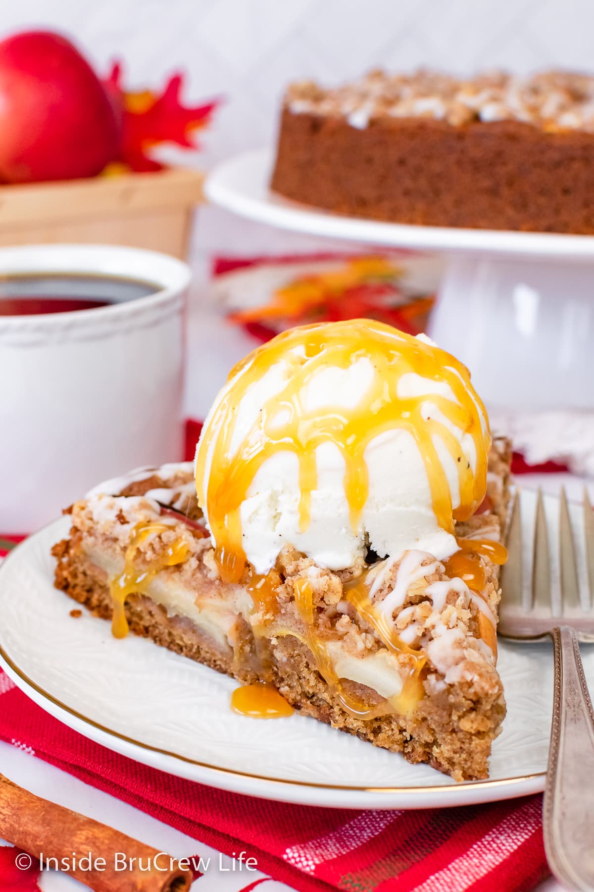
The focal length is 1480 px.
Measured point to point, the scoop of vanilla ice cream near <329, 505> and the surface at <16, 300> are 14.6 centimetres apart.
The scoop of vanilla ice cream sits 30.8 centimetres from the camera.
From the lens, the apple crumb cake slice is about 30.3 centimetres away.
